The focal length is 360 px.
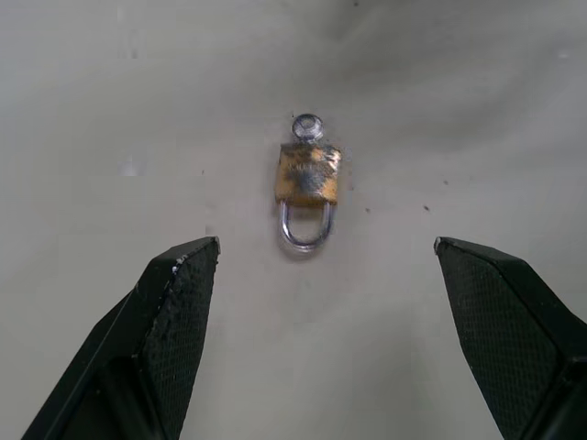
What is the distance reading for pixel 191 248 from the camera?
88 mm

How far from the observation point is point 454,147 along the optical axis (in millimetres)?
129

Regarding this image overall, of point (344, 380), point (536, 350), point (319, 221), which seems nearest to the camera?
point (536, 350)

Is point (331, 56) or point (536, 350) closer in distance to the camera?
point (536, 350)

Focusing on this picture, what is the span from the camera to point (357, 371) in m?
0.103

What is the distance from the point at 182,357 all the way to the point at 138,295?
0.016 m

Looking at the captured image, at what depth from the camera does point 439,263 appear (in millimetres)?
105

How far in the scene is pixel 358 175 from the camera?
0.425 feet

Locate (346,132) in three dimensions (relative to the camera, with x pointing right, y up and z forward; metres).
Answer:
(0.020, 0.033, 0.135)

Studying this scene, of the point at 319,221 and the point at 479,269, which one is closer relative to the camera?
the point at 479,269

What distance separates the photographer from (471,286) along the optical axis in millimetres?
82

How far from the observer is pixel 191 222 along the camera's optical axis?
130mm

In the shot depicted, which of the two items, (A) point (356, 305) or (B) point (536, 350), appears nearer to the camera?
(B) point (536, 350)

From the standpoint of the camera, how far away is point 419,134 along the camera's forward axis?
0.132 m

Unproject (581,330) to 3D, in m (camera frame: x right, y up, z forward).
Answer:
(0.049, -0.018, 0.060)

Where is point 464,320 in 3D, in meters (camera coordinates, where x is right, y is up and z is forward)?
(0.040, -0.023, 0.085)

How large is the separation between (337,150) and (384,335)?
6.6cm

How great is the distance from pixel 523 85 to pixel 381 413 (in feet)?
0.410

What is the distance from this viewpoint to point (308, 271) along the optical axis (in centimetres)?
12.0

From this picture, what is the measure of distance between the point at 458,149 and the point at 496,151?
0.013m

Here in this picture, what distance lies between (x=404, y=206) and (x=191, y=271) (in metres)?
0.076

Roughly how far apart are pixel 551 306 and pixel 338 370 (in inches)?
2.32

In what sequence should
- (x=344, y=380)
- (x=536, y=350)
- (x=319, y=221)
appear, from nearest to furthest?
(x=536, y=350) → (x=344, y=380) → (x=319, y=221)
